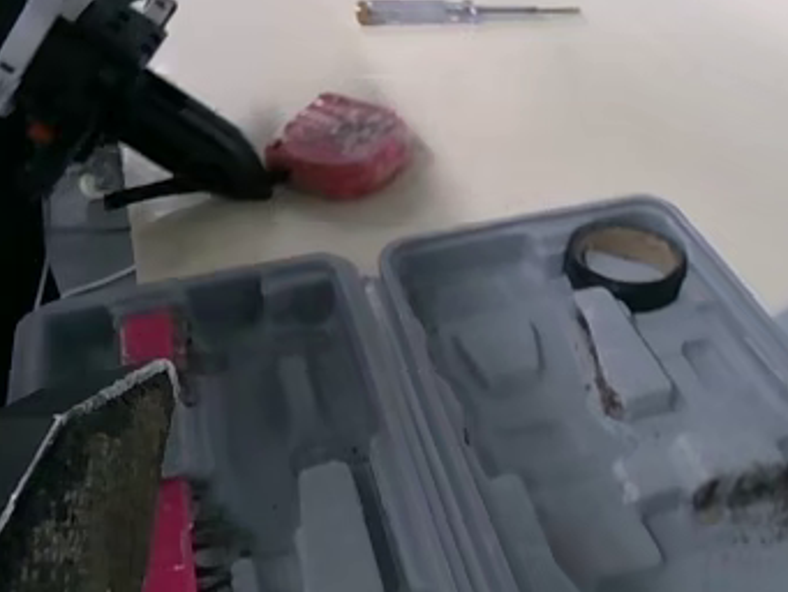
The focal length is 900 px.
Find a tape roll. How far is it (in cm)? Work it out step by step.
Position in the image: (608, 253)
Endpoints: (569, 241), (680, 285)
Size in the image = sqrt((680 - 569)**2 + (285 - 241)**2) = 119 px
Actual size ~ 4.4 cm
Depth = focal length * actual size / size in the image = 900 * 4.4 / 119 = 33.3 cm
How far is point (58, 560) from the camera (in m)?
0.069
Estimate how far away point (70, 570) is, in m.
0.071
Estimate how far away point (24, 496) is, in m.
0.065
